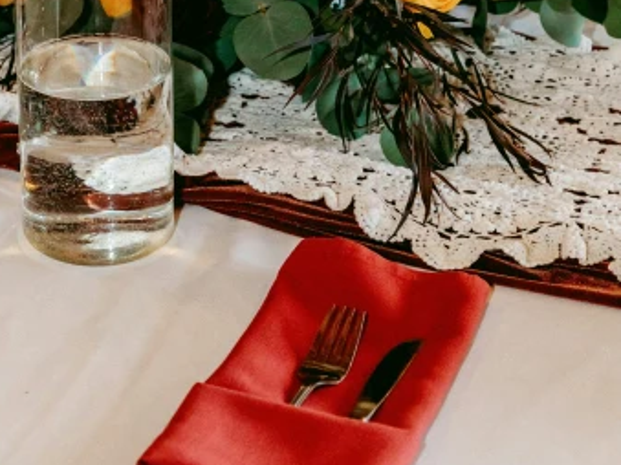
**Quick check: width of the silverware set located at (341, 359)? Answer in a sentence.**
A gripper closing on the silverware set located at (341, 359) needs an opening of about 0.2 feet.

**Tell me the distance from the viewpoint to the red cloth napkin located at (319, 436). Answer in a sentence.**
In this image, the depth of the red cloth napkin located at (319, 436) is roughly 4.5 feet.

